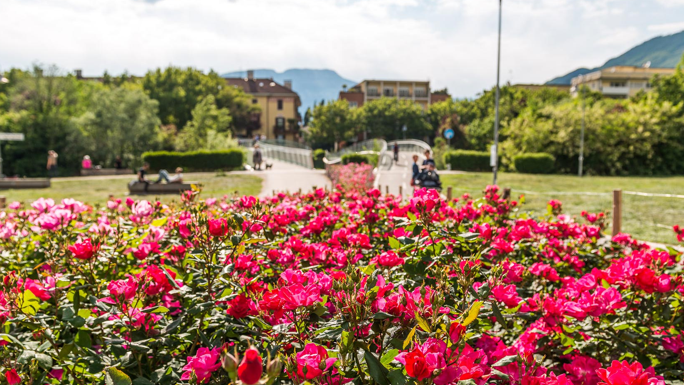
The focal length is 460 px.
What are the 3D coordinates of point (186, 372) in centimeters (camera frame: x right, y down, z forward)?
(-56, 65, 164)

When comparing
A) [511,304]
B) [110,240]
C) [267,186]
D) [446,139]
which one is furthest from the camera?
[446,139]

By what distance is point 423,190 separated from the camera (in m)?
2.07

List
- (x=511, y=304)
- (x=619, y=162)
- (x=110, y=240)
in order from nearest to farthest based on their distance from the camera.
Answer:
(x=511, y=304), (x=110, y=240), (x=619, y=162)

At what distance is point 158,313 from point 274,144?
152 ft

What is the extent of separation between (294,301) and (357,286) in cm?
19

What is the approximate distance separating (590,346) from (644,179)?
2583 centimetres

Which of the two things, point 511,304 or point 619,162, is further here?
point 619,162

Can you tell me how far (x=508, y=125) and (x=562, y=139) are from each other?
7142mm

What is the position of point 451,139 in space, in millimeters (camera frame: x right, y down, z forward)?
(13093, -6413, 54983)

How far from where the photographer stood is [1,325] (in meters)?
2.00

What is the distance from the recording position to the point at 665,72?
7876 centimetres

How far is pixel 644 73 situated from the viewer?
77492 mm

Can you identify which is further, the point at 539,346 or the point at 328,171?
the point at 328,171

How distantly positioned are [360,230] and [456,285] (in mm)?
1238

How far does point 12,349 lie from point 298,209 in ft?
6.34

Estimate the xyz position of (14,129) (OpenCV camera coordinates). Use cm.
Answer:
(-2315, -442, 3225)

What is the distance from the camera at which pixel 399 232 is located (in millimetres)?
2286

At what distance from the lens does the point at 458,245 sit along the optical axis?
2.46 meters

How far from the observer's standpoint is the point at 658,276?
1.98 meters

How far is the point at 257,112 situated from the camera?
208 ft

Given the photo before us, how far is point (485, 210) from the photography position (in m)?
3.45

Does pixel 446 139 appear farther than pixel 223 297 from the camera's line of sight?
Yes
